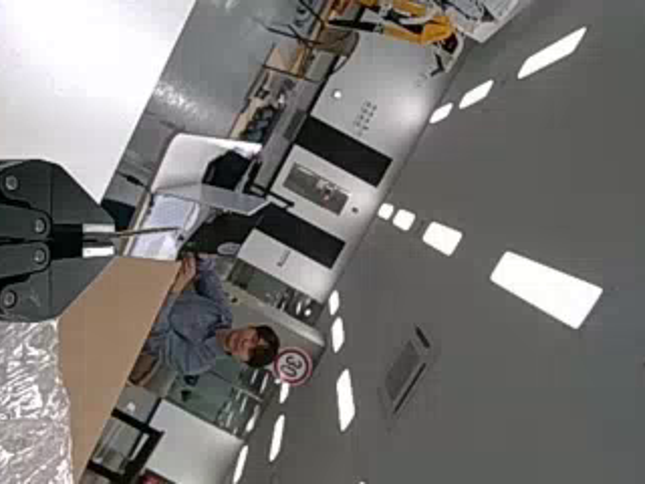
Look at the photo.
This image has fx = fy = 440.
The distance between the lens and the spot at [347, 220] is 10.53m.
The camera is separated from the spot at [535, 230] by 3.52m.
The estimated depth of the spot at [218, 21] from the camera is 2.78m.
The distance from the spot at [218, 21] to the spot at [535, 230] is 2.79m.
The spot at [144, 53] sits 0.46m from the camera.
